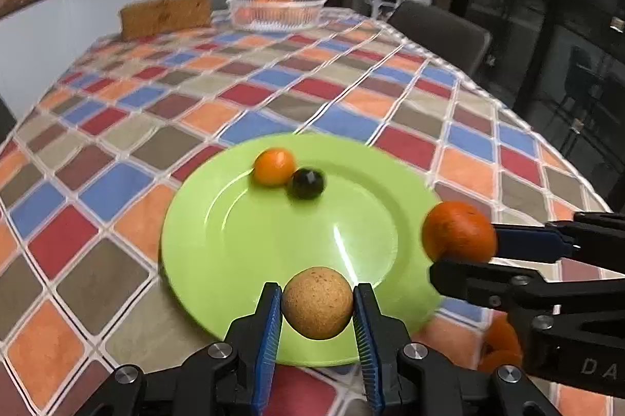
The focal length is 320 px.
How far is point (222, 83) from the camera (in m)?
0.43
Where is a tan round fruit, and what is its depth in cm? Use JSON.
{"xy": [316, 304], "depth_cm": 10.6}
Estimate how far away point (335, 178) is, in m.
0.28
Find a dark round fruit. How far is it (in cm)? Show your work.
Pixel: (307, 184)
Opposite edges: (288, 183), (324, 183)
Size in pixels = 324 - 288 = 36 px
True size ≈ 2.9 cm
Distance from the camera = focal length × true size / size in pixels = 320 × 2.9 / 36 = 25.8 cm
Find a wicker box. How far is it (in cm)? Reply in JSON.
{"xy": [185, 10], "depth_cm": 64.9}
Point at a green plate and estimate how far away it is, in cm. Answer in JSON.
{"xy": [233, 235], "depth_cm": 23.0}
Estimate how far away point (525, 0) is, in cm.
101.1
